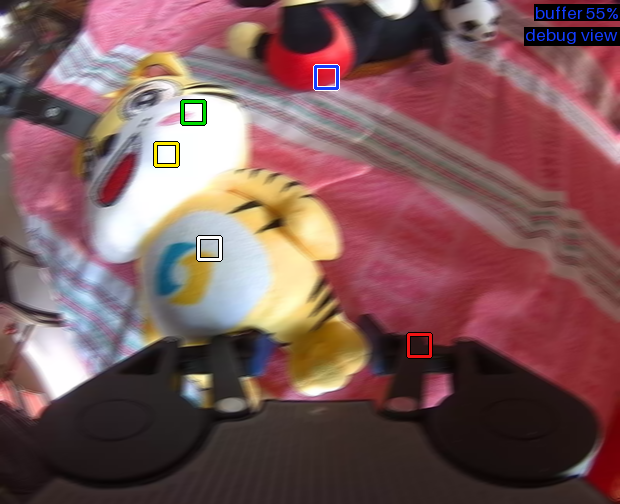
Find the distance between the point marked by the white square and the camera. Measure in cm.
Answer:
10.4
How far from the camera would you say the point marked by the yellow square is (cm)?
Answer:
10.0
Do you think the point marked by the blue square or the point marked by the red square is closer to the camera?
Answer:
point marked by the red square
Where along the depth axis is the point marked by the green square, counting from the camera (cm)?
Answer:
10.4
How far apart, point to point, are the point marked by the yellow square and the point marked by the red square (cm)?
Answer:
11.6
